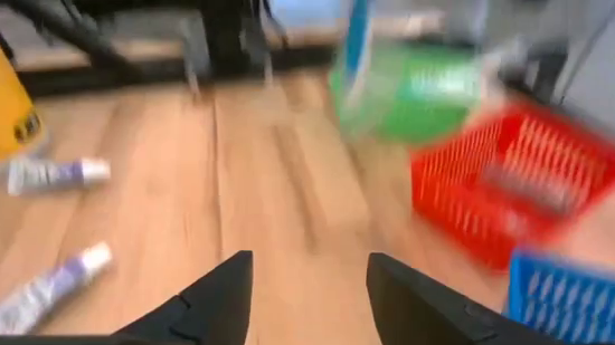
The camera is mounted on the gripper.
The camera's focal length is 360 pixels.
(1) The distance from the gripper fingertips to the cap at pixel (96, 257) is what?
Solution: roughly 23.2 cm
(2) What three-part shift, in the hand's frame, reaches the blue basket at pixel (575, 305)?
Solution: right: 16.9 cm, down: 8.2 cm, forward: 8.9 cm
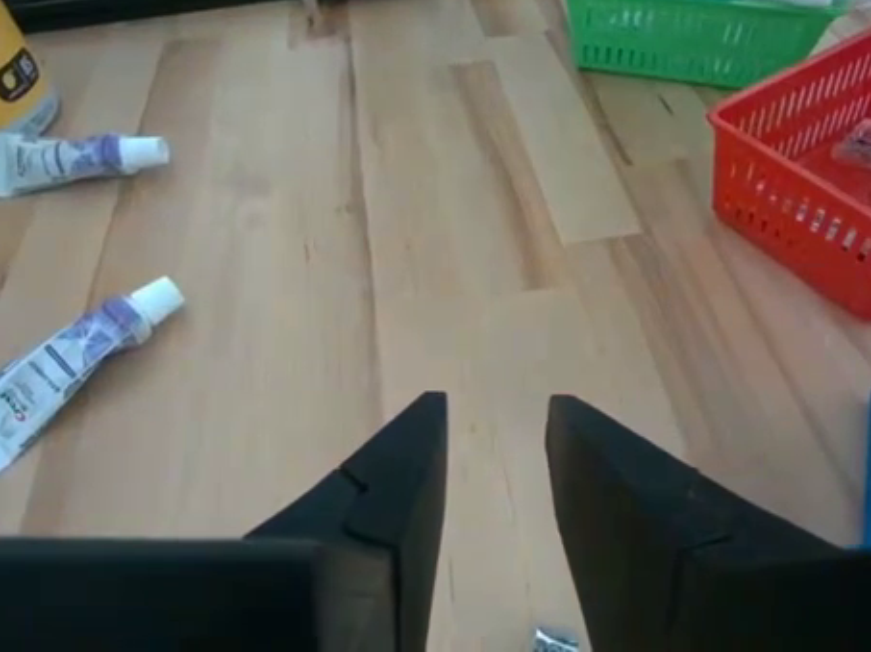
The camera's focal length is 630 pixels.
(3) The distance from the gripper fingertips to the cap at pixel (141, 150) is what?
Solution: roughly 31.5 cm
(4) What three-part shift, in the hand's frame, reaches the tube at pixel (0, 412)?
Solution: left: 19.2 cm, down: 7.1 cm, forward: 12.2 cm
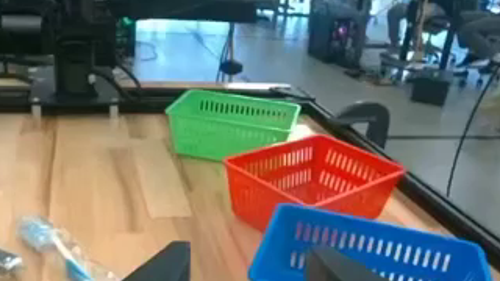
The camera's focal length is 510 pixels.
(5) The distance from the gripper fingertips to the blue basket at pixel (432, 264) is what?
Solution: roughly 31.0 cm
